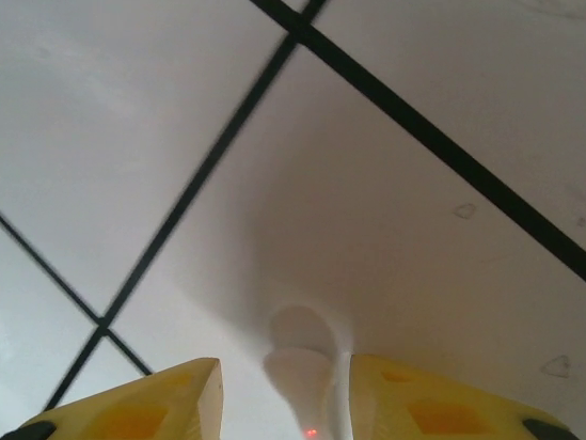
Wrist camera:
Any idea how far the spot at x=387, y=104 is from the spot at x=449, y=150 (inches)? Just the number.
0.6
i need the depth for the spot at x=576, y=163
Measure in inches. Just the number.
2.9
Check which of the spot at x=387, y=104 and the spot at x=206, y=256 is farther from the camera.
spot at x=206, y=256
